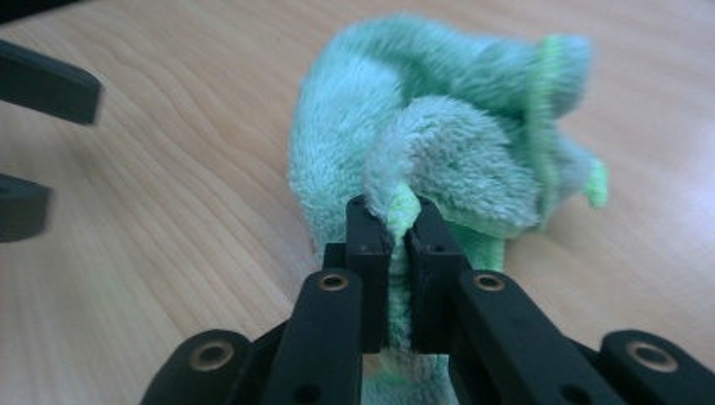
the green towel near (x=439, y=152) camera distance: 11 cm
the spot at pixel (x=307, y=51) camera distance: 25 cm
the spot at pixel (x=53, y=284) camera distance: 15 cm
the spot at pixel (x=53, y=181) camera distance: 18 cm
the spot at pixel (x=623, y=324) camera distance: 13 cm
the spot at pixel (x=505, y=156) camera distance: 11 cm
